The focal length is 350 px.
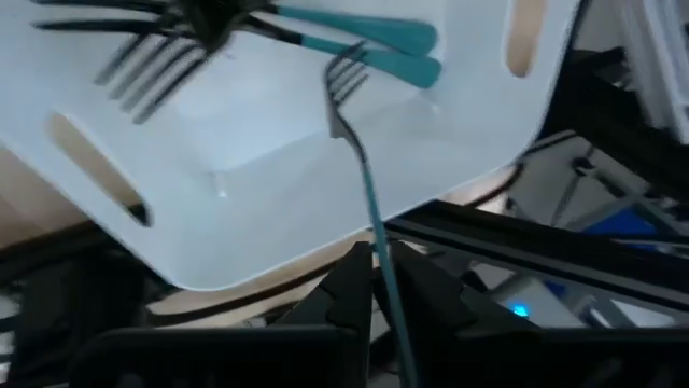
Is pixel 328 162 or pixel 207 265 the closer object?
pixel 207 265

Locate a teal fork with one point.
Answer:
[361, 162]

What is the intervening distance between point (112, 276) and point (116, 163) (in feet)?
0.234

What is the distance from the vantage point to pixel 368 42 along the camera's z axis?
0.196m

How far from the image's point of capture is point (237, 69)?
0.183 m

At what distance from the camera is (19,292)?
0.171 meters

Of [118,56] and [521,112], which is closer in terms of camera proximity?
[118,56]

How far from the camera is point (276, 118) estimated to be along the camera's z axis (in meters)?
0.210

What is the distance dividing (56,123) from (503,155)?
0.762ft

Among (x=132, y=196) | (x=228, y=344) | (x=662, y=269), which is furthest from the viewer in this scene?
(x=132, y=196)

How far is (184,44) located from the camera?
0.165m

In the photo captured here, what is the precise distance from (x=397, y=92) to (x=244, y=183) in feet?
0.374

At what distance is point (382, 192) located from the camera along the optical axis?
19.1 centimetres

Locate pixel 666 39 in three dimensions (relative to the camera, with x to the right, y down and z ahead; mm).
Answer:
(181, -90, 197)

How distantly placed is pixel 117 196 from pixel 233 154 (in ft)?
0.240

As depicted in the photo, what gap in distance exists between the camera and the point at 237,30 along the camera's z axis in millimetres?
168

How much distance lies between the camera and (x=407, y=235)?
0.192m

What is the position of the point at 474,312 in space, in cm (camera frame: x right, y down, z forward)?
(2.3, 2.1, 6.3)
